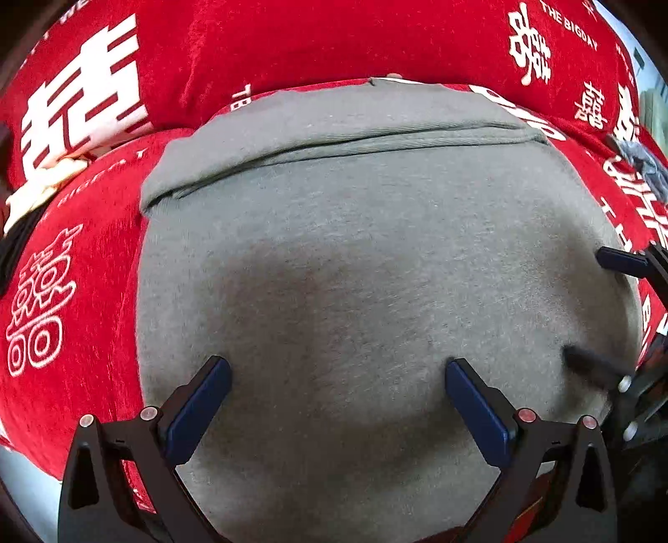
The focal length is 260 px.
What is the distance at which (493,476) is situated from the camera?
0.270 feet

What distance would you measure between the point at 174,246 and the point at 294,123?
14.9 centimetres

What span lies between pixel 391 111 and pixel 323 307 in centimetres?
20.4

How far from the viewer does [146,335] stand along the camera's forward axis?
0.12 m

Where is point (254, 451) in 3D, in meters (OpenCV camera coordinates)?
(-0.036, 0.074, 0.094)

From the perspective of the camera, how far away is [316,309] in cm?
12.1

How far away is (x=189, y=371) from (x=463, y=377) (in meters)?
0.12

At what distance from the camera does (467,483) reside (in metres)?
0.08

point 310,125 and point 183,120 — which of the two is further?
point 183,120

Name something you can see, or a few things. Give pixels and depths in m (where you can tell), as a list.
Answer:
- blue-grey cloth (644, 166)
- grey garment (355, 250): 0.135 m
- folded band (334, 141)

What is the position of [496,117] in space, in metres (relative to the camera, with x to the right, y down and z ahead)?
(0.179, -0.184, 0.199)

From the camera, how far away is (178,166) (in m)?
0.17

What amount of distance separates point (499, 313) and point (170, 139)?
1.560ft

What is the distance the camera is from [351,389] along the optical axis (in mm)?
105

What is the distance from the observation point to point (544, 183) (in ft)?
0.54

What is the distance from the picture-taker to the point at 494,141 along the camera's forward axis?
187 millimetres

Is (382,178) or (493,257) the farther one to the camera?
(382,178)

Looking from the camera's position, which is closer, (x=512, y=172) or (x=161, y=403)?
(x=161, y=403)
